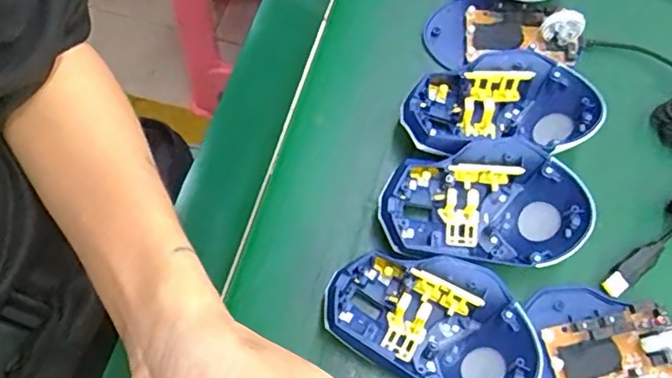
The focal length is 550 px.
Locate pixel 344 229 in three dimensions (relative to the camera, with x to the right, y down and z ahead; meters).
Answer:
(0.005, 0.027, 0.369)

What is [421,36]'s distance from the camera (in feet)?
1.379

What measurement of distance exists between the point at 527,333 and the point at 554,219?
0.251 feet

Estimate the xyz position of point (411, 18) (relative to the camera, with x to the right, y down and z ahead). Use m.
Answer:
(0.057, -0.129, 0.427)

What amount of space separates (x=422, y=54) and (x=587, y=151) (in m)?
0.139

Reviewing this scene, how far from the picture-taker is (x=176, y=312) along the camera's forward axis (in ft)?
0.692

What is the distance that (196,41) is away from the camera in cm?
103.8

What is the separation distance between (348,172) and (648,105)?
0.700ft

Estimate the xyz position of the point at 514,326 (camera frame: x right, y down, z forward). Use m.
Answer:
(0.100, 0.077, 0.311)

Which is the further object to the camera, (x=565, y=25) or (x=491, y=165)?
(x=565, y=25)

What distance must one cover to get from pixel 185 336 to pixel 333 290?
0.131 meters

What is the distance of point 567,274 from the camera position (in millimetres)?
352

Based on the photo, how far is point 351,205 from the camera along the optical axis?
0.375 m

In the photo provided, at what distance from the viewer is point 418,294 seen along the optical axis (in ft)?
1.114

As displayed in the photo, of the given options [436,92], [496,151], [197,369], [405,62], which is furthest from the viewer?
[405,62]

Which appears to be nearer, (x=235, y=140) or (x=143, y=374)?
(x=143, y=374)

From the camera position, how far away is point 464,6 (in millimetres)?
421

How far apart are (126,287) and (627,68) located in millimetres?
371

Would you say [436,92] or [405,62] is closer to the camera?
[436,92]

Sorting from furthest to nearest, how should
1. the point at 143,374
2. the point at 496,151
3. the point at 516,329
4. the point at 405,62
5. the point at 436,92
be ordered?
the point at 405,62 → the point at 436,92 → the point at 496,151 → the point at 516,329 → the point at 143,374

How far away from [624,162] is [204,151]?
295mm

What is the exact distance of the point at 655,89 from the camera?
1.296 feet

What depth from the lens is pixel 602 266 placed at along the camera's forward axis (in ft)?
1.156
